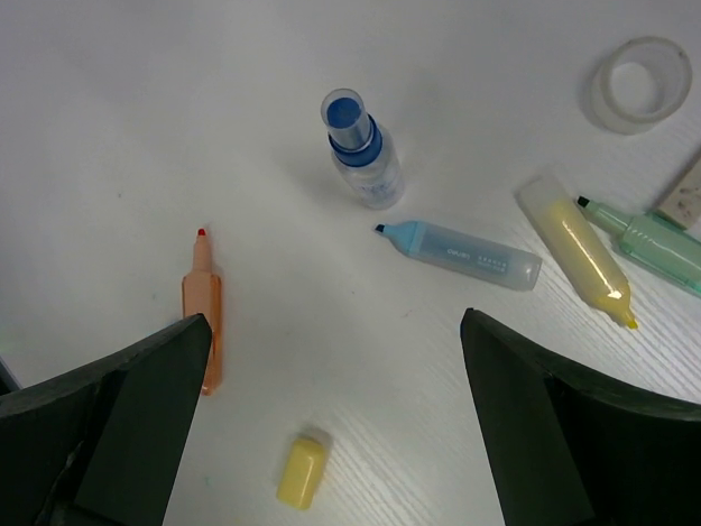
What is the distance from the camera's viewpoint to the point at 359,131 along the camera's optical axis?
179 mm

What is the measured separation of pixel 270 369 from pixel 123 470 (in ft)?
0.69

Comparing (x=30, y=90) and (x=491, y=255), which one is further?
(x=30, y=90)

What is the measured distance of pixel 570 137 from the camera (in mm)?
273

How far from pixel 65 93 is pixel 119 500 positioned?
363 mm

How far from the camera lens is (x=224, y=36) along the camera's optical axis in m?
0.32

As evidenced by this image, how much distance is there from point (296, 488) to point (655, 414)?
0.26 m

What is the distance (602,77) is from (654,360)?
0.553 ft

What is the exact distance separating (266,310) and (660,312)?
0.24 meters

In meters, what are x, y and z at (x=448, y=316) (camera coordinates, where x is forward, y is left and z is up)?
(0.281, -0.062, -0.034)

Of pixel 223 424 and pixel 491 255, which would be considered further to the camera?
pixel 223 424

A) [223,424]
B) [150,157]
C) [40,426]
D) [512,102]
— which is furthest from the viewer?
[150,157]

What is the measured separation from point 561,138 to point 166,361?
261 mm

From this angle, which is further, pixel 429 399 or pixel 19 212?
pixel 19 212

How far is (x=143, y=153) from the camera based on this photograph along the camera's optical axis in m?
0.33

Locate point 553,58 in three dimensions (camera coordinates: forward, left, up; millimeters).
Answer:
(278, -128, 129)

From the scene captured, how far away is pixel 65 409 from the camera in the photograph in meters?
0.07

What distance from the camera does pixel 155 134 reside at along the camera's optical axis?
330mm

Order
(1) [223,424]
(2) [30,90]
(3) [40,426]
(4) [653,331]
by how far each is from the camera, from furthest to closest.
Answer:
(2) [30,90] → (1) [223,424] → (4) [653,331] → (3) [40,426]

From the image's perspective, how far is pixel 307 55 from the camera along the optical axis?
310mm

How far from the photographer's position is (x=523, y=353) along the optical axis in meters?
0.10

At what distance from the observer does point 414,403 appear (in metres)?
0.28

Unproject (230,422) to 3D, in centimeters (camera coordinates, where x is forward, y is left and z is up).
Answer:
(30.5, 8.3, -11.0)
